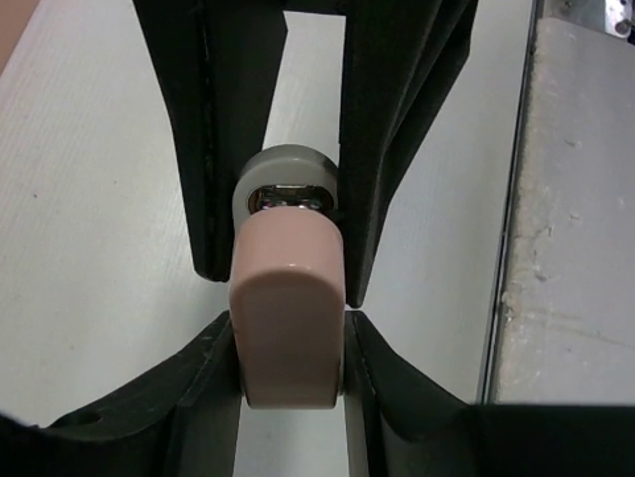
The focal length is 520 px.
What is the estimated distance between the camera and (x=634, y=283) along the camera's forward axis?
42.8 centimetres

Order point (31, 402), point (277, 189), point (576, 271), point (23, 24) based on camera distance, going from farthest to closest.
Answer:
point (576, 271)
point (23, 24)
point (31, 402)
point (277, 189)

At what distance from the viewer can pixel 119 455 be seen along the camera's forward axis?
5.5 cm

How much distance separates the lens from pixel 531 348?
1.292 feet

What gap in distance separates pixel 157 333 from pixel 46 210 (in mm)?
115

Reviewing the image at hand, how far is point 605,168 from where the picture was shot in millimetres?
451

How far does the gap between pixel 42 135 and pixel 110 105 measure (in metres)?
0.05

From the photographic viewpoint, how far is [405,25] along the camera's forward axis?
0.09 m

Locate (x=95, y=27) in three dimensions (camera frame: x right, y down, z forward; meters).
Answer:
(-0.168, -0.160, 0.395)

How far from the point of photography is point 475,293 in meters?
0.40

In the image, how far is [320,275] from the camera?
0.285ft

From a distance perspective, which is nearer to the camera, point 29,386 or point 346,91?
point 346,91

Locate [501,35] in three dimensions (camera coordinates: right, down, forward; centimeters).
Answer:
(16.4, -18.1, 47.0)

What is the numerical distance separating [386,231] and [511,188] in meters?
0.12

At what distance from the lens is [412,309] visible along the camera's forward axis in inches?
15.24

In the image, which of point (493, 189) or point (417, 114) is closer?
point (417, 114)

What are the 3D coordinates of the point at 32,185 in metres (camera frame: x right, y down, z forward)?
(-0.198, -0.037, 0.356)

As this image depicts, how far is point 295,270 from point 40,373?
1.013ft

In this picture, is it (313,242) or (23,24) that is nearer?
(313,242)

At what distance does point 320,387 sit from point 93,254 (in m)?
0.28

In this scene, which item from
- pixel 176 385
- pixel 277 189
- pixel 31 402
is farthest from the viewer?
pixel 31 402

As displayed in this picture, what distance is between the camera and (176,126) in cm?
10.5

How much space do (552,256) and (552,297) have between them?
0.03 meters
